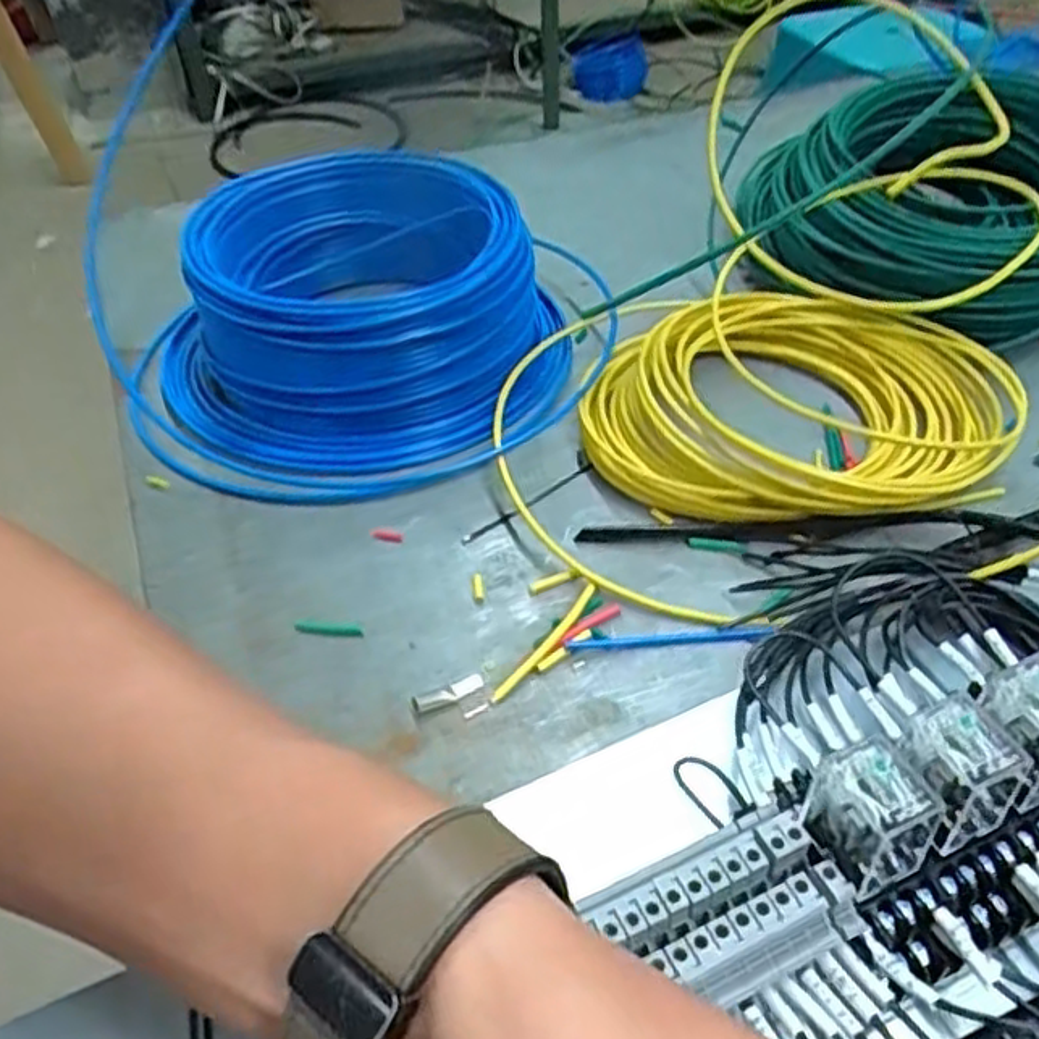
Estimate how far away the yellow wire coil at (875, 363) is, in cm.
48.0
